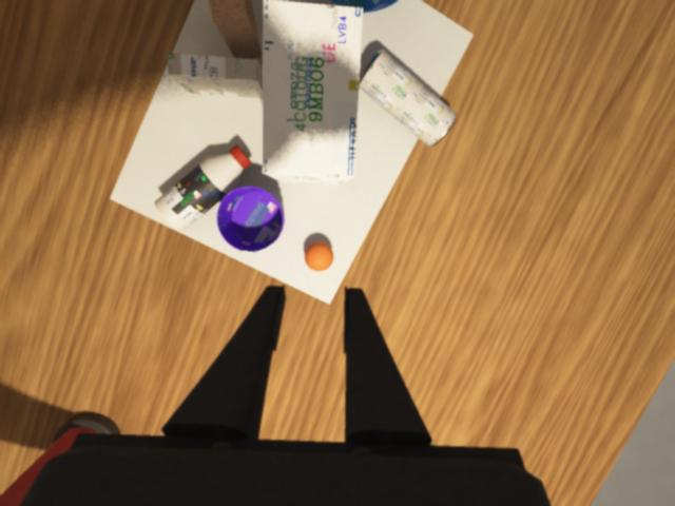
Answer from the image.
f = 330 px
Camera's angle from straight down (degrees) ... 11 degrees
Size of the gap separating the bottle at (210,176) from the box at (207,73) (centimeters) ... 6.7 cm
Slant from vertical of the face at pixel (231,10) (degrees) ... 89 degrees
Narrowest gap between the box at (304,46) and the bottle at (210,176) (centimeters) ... 4.0 cm
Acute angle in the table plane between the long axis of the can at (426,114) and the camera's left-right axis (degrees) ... 37 degrees
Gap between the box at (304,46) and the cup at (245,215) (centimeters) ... 2.0 cm
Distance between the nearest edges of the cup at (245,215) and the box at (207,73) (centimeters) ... 12.1 cm
